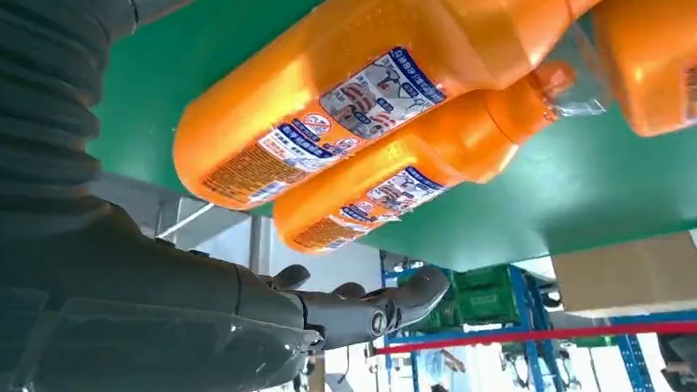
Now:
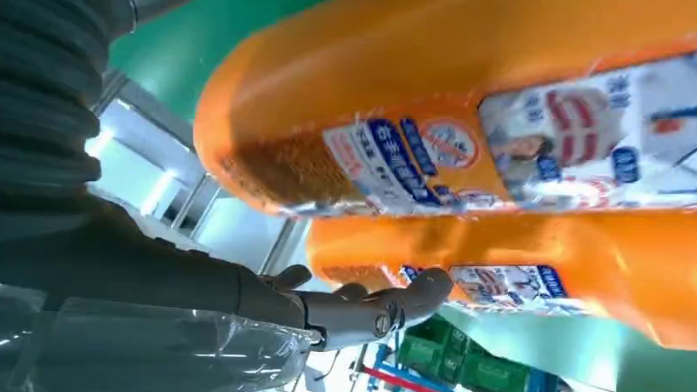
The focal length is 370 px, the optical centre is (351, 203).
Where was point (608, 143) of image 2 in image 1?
[372, 99]
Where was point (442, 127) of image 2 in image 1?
[310, 117]
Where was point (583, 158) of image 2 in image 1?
[369, 107]
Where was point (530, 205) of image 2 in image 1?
[368, 135]
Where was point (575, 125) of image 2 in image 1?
[357, 96]
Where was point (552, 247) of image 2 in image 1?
[403, 155]
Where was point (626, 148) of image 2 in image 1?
[379, 98]
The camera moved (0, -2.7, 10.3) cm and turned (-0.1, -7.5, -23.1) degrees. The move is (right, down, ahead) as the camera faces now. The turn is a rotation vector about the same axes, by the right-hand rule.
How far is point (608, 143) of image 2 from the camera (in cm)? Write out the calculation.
Same point in image 1: (372, 99)
Lens distortion: small
With the camera's turn undone = (372, 99) rotated by (0.1, 7.5, 23.1) degrees = (461, 123)
Shift in x = 461 − 608 = -147 px
Pixels from centre = 461 − 351 = 110 px
Depth = (focal length × move right − pixels from centre × move ahead) / shift = (370 × 0 − 110 × 10.3) / (-147) = (0 − 1133) / (-147) = -1133 / (-147) = 7.7 cm
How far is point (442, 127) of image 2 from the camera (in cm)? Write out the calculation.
Same point in image 1: (310, 117)
Lens distortion: small
With the camera's turn undone = (310, 117) rotated by (0.1, 7.5, 23.1) degrees = (394, 117)
Shift in x = 394 − 442 = -48 px
Pixels from centre = 394 − 351 = 43 px
Depth = (focal length × move right − pixels from centre × move ahead) / shift = (370 × 0 − 43 × 10.3) / (-48) = (0 − 442.9) / (-48) = -442.9 / (-48) = 9.2 cm
